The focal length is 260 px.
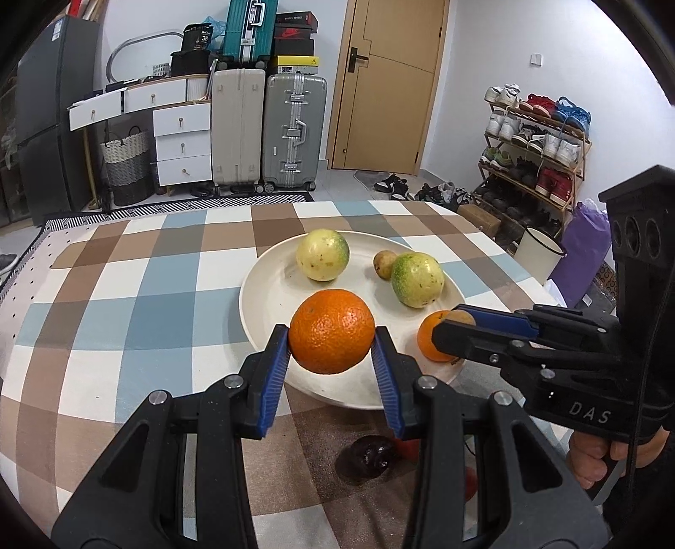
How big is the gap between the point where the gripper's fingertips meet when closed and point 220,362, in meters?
0.097

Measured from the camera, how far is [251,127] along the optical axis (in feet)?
4.086

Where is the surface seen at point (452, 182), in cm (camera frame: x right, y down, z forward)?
(94.3, -63.8, 178.9)

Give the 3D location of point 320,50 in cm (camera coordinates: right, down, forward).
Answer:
(-7.2, -154.4, 139.4)

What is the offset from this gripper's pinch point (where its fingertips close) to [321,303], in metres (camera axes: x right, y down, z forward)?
(-0.004, -0.018, -0.018)

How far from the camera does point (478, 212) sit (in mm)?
1290

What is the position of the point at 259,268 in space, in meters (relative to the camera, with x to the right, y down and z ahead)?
(-0.062, 0.003, 0.223)

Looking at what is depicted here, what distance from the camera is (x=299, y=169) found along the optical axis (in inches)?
57.63

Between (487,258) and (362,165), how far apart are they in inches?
76.77

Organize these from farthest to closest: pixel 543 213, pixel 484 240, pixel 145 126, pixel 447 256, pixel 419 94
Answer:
pixel 419 94 > pixel 145 126 > pixel 543 213 > pixel 484 240 > pixel 447 256

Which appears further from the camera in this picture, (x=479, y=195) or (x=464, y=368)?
(x=479, y=195)

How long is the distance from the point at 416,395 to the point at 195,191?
1621 millimetres

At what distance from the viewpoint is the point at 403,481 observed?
0.372ft

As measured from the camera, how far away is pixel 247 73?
103.9 centimetres

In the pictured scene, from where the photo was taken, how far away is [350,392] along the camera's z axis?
16.0cm

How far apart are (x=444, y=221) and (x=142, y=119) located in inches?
77.99

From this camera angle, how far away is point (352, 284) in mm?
252

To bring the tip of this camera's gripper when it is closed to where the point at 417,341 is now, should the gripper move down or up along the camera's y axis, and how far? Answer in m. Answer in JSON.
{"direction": "down", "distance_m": 0.025}

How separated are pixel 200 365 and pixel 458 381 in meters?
0.201

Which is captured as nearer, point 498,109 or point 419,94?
point 498,109

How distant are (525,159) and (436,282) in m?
1.548

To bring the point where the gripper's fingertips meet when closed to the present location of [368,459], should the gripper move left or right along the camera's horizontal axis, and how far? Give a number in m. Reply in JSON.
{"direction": "right", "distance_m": 0.020}

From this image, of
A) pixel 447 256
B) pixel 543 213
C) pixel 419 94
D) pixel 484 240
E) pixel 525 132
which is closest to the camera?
pixel 447 256

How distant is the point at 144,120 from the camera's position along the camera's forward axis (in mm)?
1265

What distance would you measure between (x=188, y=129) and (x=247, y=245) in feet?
4.233

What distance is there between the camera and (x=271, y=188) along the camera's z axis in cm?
149.0

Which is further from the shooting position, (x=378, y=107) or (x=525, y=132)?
(x=378, y=107)
